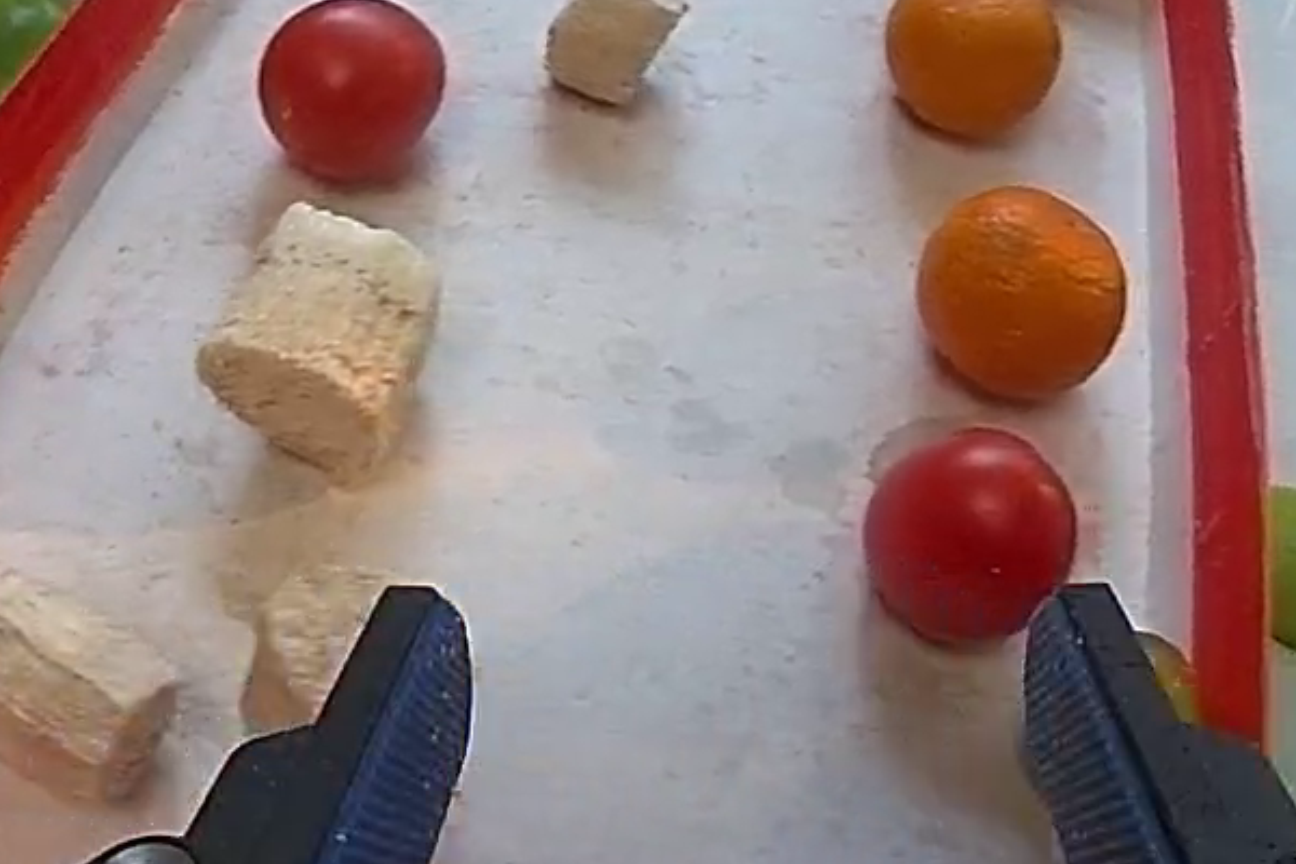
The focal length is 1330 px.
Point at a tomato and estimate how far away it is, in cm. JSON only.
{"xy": [968, 536], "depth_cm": 17.9}
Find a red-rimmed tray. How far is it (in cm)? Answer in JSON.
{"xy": [1212, 238], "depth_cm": 23.9}
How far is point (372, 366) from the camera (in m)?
0.178
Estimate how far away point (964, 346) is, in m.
0.214
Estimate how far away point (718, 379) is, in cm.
21.8
